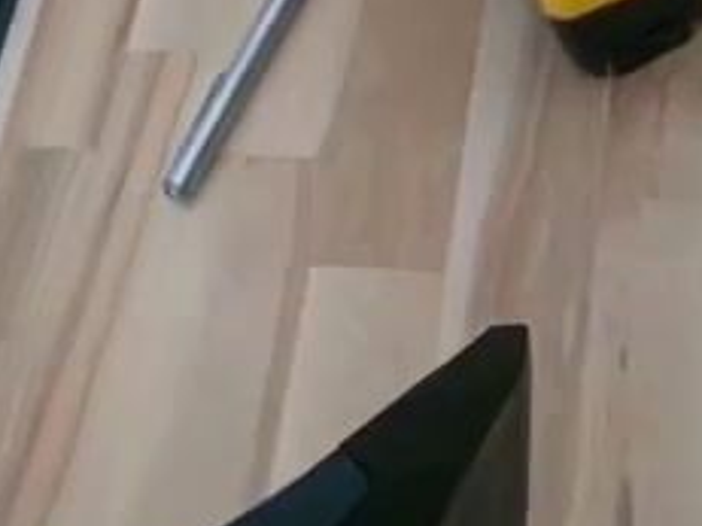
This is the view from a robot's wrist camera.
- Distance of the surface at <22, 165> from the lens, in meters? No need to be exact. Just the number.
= 0.37
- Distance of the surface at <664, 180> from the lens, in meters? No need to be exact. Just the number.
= 0.27
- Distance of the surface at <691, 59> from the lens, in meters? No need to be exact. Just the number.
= 0.28
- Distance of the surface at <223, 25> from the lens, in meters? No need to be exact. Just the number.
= 0.35
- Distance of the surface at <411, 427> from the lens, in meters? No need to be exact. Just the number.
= 0.08
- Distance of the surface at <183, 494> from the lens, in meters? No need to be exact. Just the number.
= 0.30
